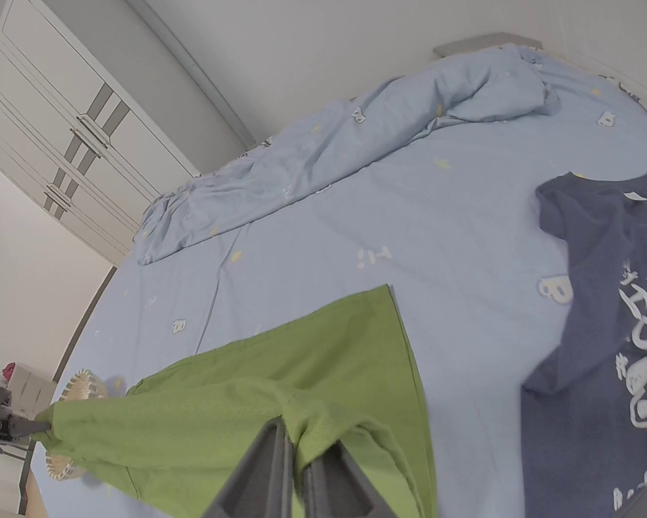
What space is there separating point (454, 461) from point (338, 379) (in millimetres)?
136

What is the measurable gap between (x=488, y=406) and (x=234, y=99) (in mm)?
1712

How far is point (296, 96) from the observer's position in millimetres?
1322

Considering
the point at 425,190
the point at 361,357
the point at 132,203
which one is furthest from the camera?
the point at 132,203

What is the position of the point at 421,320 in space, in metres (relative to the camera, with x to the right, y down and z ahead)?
(0.107, 0.064, 0.263)

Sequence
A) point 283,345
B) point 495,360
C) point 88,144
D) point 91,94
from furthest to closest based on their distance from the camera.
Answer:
point 88,144 > point 91,94 > point 283,345 > point 495,360

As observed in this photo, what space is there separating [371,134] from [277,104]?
1.123m

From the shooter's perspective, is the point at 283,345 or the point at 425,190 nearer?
the point at 283,345

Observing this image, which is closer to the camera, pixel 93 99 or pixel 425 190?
pixel 425 190

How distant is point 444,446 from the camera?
0.565 feet

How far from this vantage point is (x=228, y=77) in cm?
123.7

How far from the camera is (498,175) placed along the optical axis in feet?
1.142

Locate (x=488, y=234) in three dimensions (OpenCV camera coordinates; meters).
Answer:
(0.205, -0.034, 0.293)

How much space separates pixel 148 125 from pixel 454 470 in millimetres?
1456

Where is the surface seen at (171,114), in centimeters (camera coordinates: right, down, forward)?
(-72.1, -74.1, 104.5)

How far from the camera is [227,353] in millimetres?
347

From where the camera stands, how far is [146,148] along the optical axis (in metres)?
1.045

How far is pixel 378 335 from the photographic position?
10.44 inches

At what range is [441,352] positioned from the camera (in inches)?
9.06

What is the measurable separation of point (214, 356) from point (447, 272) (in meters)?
0.350

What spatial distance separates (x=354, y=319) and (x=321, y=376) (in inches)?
2.92

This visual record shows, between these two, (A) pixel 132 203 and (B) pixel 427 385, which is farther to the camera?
(A) pixel 132 203

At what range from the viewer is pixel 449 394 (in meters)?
0.201
